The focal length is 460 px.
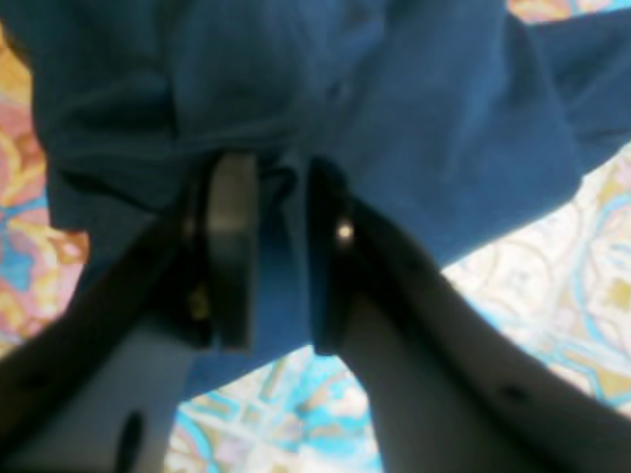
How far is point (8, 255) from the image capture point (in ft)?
0.553

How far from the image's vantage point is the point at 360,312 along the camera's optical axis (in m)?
0.090

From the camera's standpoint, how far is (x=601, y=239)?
220 millimetres

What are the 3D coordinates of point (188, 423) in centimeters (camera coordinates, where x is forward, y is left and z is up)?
(19.0, 5.3, -7.7)

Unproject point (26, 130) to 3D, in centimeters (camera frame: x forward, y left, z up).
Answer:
(16.8, 11.2, 4.1)

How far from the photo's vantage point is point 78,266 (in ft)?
0.571

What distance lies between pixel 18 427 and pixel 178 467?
16.5cm

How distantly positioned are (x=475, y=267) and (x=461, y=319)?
14.7cm

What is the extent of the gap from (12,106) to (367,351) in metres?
0.164

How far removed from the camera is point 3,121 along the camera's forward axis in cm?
16.6

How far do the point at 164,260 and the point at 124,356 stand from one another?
21 mm

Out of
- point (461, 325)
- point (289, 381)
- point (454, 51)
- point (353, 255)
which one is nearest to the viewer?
point (461, 325)

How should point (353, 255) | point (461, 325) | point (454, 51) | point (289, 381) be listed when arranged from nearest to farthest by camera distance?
point (461, 325) → point (353, 255) → point (454, 51) → point (289, 381)

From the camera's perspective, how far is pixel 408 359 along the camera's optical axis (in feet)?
0.238

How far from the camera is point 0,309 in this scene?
169mm

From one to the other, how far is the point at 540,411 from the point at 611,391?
209 millimetres

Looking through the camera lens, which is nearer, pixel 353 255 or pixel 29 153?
pixel 353 255

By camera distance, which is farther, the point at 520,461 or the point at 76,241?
the point at 76,241

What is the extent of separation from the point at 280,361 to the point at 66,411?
0.490 feet

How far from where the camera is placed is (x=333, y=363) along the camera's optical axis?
20.0cm

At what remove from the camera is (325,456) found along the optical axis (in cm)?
20.2

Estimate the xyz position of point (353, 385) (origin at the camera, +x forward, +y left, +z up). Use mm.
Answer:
(203, -16, -64)

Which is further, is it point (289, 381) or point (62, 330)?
point (289, 381)
